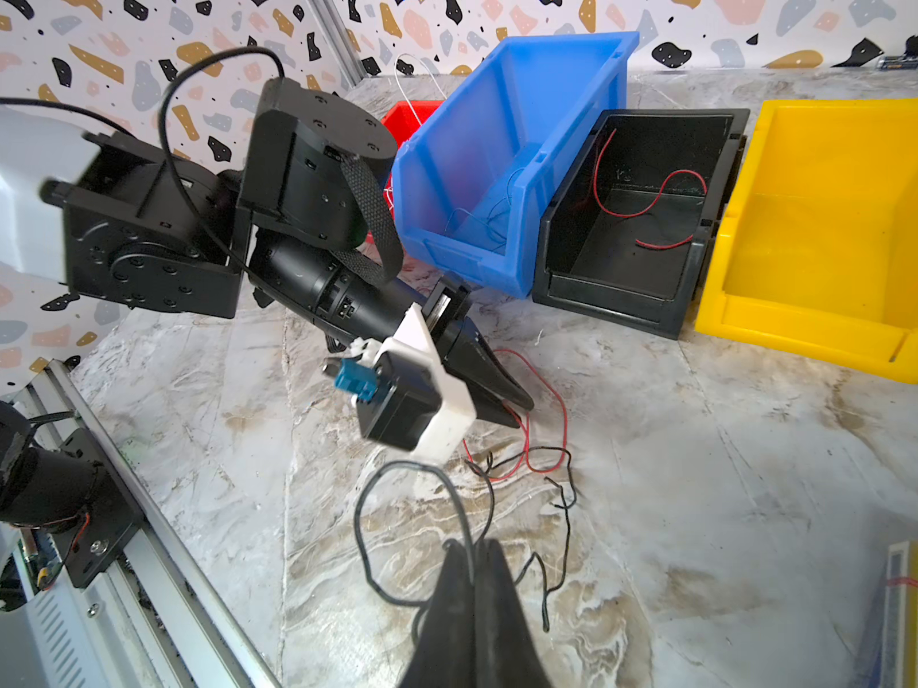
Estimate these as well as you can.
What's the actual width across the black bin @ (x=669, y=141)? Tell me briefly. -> The breadth of the black bin @ (x=669, y=141) is about 122 mm.
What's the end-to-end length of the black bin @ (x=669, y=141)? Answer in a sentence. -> The physical length of the black bin @ (x=669, y=141) comes to roughly 185 mm.
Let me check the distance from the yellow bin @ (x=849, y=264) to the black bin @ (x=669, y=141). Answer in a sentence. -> In the real scene, the yellow bin @ (x=849, y=264) and the black bin @ (x=669, y=141) are separated by 168 mm, point to point.
